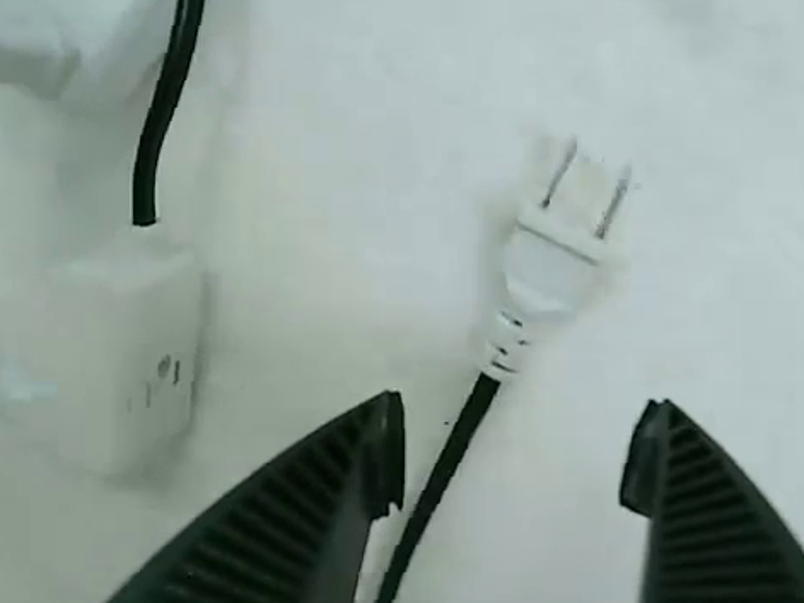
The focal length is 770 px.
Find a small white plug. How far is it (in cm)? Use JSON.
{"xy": [555, 250], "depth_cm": 17.0}
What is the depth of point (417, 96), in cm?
16.7
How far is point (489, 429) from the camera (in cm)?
18.2
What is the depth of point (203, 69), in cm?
17.3
